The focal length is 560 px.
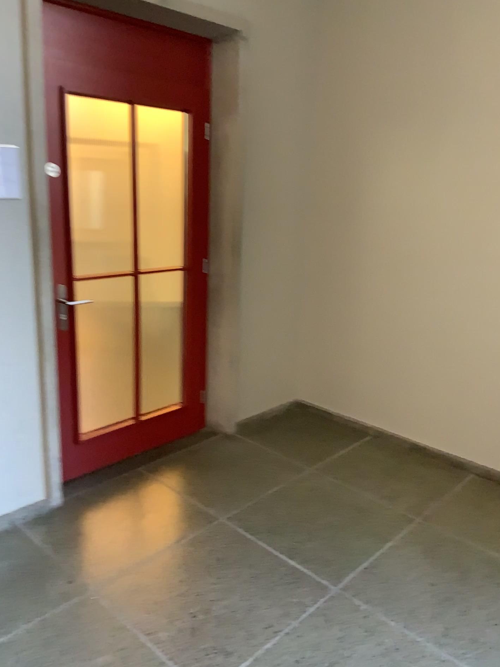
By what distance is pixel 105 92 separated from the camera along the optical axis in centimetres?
273

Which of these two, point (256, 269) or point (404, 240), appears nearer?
point (404, 240)

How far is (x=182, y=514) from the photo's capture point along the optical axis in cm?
279

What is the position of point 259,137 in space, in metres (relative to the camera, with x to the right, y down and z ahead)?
(0.06, -1.19, 3.41)

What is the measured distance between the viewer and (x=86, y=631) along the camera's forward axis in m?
2.06

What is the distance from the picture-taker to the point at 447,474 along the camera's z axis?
3280mm

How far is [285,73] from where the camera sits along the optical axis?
3463 mm

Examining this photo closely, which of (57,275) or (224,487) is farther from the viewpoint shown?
(224,487)

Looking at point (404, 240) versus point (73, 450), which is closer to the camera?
point (73, 450)

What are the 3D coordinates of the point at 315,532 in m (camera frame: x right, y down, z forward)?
(0.31, 0.95, 2.70)

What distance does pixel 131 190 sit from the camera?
2965 millimetres

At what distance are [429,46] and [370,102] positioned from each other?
0.44 meters

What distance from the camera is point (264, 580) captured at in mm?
2369

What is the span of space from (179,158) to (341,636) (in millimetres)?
2506

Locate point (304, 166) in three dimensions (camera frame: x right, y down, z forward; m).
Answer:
(0.36, -1.12, 3.75)

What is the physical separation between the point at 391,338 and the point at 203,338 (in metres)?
1.20

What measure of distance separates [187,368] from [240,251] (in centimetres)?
81

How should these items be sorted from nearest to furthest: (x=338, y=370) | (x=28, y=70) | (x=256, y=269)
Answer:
(x=28, y=70), (x=256, y=269), (x=338, y=370)

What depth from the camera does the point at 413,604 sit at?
7.43 ft

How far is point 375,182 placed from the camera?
3.49 meters

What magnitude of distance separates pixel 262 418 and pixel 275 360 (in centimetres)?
42

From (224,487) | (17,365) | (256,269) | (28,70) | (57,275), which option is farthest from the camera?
(256,269)

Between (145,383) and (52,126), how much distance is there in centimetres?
150
